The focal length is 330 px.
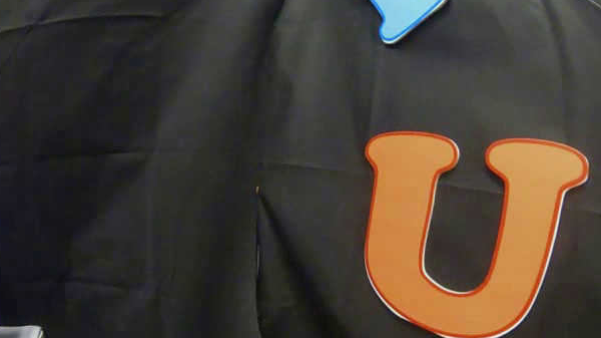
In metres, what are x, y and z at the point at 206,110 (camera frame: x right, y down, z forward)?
(-0.188, -0.141, 0.630)

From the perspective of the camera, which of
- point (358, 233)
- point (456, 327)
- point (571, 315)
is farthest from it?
point (358, 233)

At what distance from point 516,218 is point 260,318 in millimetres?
590

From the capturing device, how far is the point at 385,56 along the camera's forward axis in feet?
1.58

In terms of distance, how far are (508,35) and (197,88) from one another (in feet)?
1.83

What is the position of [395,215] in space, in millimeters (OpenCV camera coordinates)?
(135, 71, 436)

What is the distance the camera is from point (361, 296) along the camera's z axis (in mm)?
465

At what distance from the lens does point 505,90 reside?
321 mm

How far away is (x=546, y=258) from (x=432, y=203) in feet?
0.55

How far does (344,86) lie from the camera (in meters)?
0.54

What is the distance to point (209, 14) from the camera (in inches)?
24.49

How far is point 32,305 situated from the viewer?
536 mm

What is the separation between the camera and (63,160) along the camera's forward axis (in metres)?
0.56

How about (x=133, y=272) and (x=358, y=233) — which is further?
(x=133, y=272)

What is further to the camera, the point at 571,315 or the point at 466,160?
the point at 466,160

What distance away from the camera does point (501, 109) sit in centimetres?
32.5

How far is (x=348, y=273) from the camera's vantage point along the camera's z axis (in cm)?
48.7

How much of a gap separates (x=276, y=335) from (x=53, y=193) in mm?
631

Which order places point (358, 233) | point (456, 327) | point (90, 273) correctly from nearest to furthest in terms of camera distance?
point (456, 327)
point (358, 233)
point (90, 273)

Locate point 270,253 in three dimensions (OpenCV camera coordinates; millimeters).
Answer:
(-62, 195, 636)

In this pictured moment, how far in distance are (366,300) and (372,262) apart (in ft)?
0.24

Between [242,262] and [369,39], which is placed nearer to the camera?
[369,39]

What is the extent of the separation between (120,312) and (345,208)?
58.9 cm
